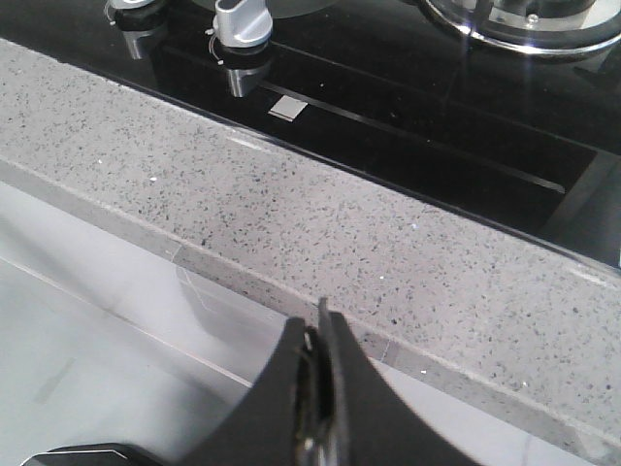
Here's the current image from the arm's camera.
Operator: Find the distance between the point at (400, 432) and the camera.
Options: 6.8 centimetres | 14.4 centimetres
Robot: 6.8 centimetres
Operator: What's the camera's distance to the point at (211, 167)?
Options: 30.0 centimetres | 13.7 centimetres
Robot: 30.0 centimetres
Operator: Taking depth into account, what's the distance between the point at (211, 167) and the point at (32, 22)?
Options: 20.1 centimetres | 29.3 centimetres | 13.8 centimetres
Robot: 20.1 centimetres
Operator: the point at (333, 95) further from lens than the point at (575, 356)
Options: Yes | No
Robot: Yes
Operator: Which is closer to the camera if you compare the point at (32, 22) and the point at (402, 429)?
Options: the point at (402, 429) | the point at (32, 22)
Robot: the point at (402, 429)
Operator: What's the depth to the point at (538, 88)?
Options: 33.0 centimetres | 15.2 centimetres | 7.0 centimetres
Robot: 33.0 centimetres
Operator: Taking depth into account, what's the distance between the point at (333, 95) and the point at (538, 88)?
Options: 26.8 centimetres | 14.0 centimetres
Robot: 14.0 centimetres
